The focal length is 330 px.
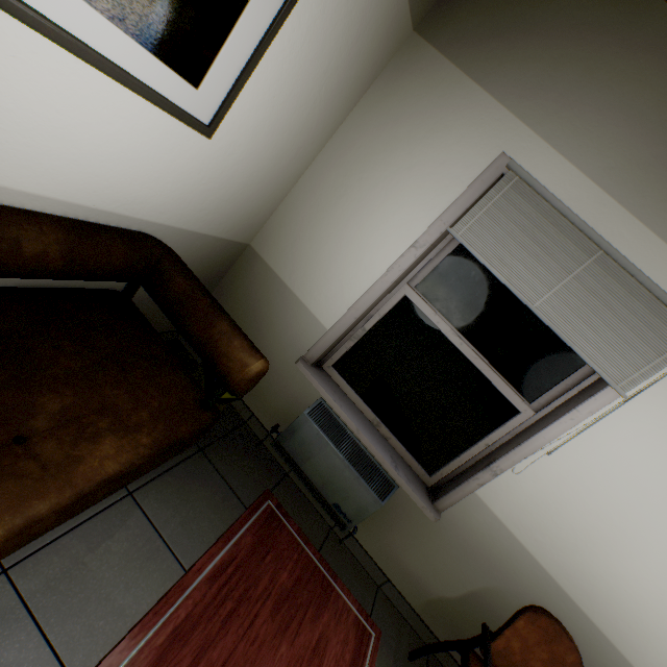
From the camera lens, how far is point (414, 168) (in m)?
1.98

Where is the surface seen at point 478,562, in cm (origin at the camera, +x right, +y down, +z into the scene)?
(92, 145, 212)

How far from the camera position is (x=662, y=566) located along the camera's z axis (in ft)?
5.87

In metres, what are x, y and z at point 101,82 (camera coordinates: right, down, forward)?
(-0.75, -0.81, 1.07)

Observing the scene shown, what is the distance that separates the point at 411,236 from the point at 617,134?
1.08m

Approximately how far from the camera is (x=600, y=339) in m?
1.73

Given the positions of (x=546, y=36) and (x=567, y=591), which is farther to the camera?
(x=567, y=591)

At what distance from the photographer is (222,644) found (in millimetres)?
1048

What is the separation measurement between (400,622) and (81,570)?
2.01m

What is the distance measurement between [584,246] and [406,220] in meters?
0.93

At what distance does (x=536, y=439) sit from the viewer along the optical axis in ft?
6.25

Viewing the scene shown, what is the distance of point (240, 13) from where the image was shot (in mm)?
1189

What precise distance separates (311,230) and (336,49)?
0.95 metres

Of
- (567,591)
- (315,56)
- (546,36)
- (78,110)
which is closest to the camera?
(78,110)

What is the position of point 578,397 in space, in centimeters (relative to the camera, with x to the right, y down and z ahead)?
(137, 36, 186)

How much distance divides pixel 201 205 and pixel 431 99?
1.44m

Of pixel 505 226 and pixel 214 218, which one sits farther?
pixel 214 218

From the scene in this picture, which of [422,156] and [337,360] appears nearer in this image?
[422,156]

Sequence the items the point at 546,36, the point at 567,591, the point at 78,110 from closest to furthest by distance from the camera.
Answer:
1. the point at 78,110
2. the point at 546,36
3. the point at 567,591

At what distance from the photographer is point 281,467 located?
252 cm

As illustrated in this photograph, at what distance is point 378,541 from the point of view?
234 centimetres

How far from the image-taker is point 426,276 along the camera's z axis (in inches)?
86.5

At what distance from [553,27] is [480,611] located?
3370 mm
